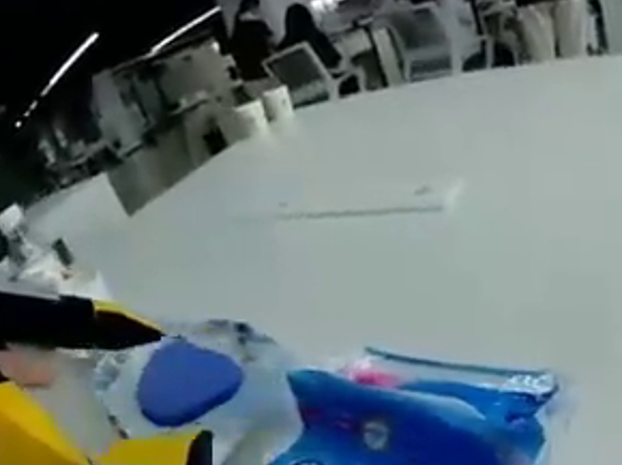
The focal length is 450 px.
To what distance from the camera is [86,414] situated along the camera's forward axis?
0.35 metres

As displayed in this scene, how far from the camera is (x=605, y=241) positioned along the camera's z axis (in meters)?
0.27

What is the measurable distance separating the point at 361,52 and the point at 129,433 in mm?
3671

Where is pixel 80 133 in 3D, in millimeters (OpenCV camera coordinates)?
(-2989, -1211, 5138)

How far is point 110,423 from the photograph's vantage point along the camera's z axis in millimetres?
329

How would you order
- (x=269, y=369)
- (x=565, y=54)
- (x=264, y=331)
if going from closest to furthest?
(x=269, y=369) < (x=264, y=331) < (x=565, y=54)

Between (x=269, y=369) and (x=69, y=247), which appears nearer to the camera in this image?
(x=269, y=369)

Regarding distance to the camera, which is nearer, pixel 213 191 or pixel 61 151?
pixel 213 191

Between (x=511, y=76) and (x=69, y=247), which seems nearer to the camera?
(x=511, y=76)

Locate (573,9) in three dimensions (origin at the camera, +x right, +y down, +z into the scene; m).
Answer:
(1.456, -1.349, 2.098)

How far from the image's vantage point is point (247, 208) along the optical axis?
25.27 inches

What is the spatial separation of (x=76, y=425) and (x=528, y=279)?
39.8cm

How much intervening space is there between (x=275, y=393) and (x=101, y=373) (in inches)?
7.90

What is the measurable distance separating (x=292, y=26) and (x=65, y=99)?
3609 millimetres

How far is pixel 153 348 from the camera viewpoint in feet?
1.25

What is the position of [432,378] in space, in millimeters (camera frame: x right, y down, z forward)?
(66, 83, 240)

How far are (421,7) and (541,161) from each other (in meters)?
2.60

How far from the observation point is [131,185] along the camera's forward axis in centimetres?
509.6

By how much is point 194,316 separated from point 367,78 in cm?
337.9

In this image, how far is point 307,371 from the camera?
8.70 inches

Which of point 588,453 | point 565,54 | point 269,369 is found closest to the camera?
point 588,453

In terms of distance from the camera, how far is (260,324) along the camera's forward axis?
1.208 feet

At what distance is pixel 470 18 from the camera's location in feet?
8.73
